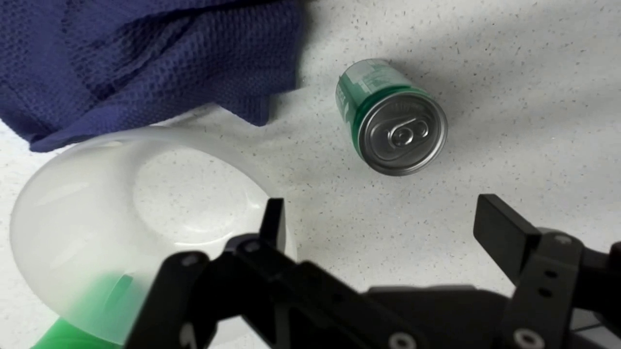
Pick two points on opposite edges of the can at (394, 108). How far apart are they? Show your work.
True size ≈ 5.0 cm
Endpoints: (356, 150), (416, 86)
Size in the image = √((416 − 356)² + (150 − 86)²) = 88 px
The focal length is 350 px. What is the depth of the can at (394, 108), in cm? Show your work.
Distance = focal length × true size ÷ size in the image = 350 × 5.0 ÷ 88 = 19.9 cm
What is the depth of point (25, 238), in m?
0.251
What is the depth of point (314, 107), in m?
0.308
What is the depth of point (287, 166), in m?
0.332
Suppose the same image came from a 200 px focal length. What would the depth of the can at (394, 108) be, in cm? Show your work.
Distance = focal length × true size ÷ size in the image = 200 × 5.0 ÷ 88 = 11.4 cm
